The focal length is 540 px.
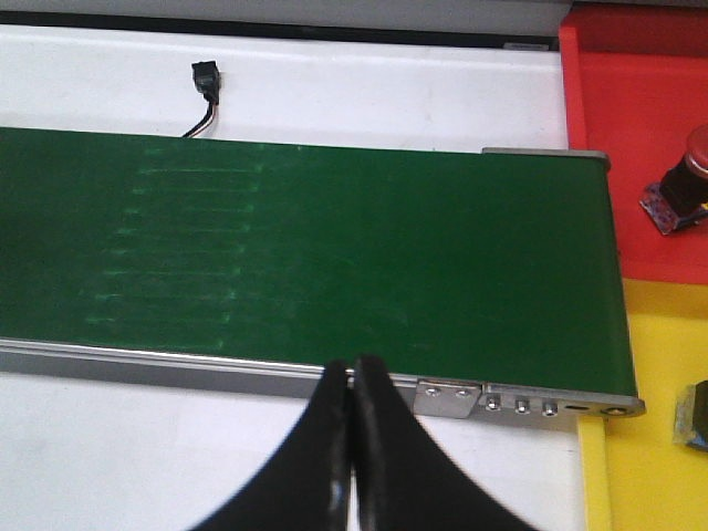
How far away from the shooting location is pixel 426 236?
1.061ft

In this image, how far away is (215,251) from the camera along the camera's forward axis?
325 mm

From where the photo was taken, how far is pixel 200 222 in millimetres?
335

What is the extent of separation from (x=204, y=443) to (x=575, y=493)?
222mm

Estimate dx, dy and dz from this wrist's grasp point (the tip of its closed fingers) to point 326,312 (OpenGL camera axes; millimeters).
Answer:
(-16, -1, -186)

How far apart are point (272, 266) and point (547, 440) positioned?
0.640 feet

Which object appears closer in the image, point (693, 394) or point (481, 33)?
point (693, 394)

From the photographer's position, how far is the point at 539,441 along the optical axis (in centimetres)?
33.0

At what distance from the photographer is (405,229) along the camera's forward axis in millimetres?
326

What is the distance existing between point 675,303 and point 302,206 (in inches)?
9.71

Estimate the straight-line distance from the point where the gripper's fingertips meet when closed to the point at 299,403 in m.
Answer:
0.244

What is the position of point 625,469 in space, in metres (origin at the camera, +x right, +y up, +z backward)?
(0.159, -0.126, -0.319)

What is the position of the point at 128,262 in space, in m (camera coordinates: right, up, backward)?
(-0.131, -0.006, -0.324)

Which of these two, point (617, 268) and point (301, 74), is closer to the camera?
point (617, 268)

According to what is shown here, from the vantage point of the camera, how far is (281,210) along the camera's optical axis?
336mm

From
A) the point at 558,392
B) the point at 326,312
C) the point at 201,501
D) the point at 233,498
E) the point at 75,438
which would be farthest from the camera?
the point at 75,438

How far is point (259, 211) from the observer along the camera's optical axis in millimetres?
337

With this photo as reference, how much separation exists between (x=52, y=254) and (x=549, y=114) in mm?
380

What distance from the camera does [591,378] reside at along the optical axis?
27.8 cm

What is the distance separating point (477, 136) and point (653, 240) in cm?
15.1

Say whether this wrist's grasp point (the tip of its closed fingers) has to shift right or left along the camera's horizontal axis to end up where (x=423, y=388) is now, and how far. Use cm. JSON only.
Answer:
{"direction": "right", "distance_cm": 3.5}

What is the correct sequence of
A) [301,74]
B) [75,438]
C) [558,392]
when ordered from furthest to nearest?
[301,74], [75,438], [558,392]

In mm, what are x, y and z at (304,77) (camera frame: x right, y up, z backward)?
(-41, 155, -484)

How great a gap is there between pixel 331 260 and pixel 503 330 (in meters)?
0.104

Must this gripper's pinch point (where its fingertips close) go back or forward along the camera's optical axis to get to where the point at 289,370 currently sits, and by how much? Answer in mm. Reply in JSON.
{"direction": "forward", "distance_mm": 174}

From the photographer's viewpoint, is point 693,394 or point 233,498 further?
point 693,394

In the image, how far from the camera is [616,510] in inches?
12.14
